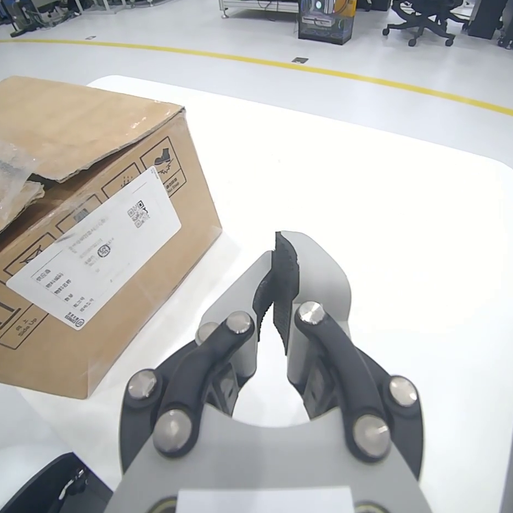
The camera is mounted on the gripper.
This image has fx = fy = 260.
Taking its longest dimension, the white label near x=86, y=265 measures about 12.8 cm.
